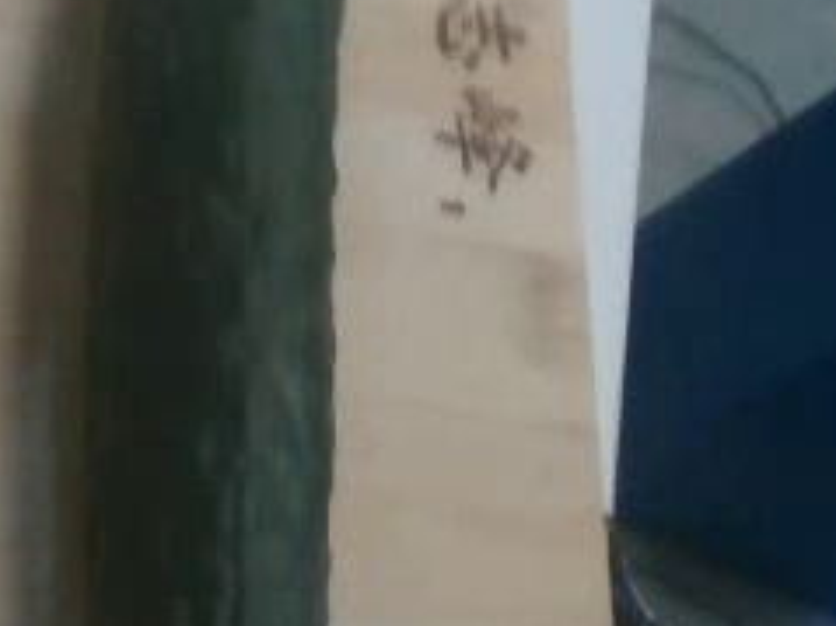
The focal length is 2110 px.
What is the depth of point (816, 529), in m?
0.993
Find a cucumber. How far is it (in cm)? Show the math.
Position in the image: (211, 155)
Opposite edges: (90, 368), (331, 371)
Apparent size = sqrt((331 - 90)^2 + (371 - 368)^2) = 241 px
Real size ≈ 3.7 cm
Distance from the camera = focal length * real size / apparent size = 2110 * 3.7 / 241 = 32.4 cm
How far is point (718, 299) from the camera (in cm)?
96.2
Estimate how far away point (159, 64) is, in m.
0.328
